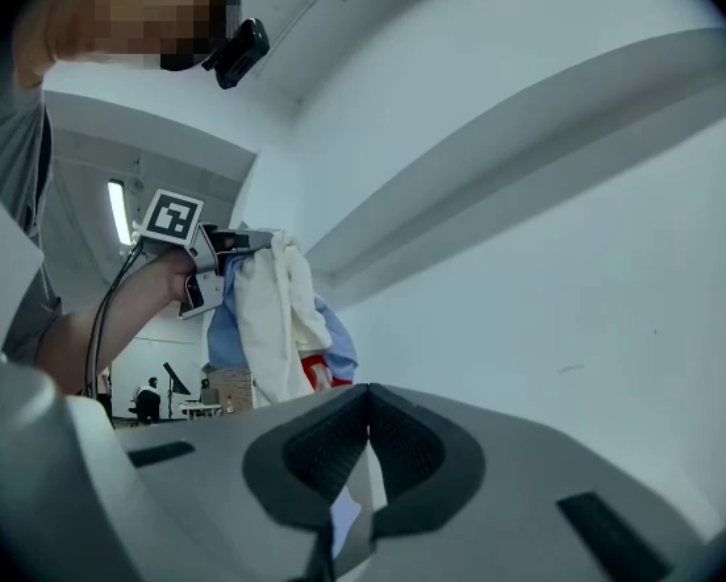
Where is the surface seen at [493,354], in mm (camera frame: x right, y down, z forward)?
(252, 124, 333)

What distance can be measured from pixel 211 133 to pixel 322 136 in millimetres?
540

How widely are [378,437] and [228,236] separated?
283 millimetres

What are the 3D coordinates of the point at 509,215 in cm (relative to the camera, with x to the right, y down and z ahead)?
(30.4, -15.7, 34.1)

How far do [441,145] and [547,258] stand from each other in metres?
0.29

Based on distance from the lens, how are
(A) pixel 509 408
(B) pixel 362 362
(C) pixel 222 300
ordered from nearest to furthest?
(C) pixel 222 300 < (A) pixel 509 408 < (B) pixel 362 362

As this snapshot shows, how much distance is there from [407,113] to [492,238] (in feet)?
1.14

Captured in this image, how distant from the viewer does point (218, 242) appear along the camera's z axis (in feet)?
0.76

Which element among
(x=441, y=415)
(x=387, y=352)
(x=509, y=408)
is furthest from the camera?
(x=387, y=352)

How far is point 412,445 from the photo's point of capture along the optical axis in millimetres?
70

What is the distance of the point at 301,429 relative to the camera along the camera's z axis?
0.07 meters

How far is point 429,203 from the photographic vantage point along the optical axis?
46.1 centimetres

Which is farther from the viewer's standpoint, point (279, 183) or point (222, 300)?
point (279, 183)

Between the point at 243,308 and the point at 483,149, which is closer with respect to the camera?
the point at 243,308

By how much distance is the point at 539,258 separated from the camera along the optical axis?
295mm

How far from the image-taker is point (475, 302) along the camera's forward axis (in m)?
0.38

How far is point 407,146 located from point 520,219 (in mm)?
276

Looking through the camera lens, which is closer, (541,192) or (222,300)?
(222,300)

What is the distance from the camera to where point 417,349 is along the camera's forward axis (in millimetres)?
454

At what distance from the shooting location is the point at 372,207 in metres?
0.45

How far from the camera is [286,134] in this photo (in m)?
1.00

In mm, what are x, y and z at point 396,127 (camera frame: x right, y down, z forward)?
(76, -380, 380)

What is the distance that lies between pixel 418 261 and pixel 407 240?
74 mm
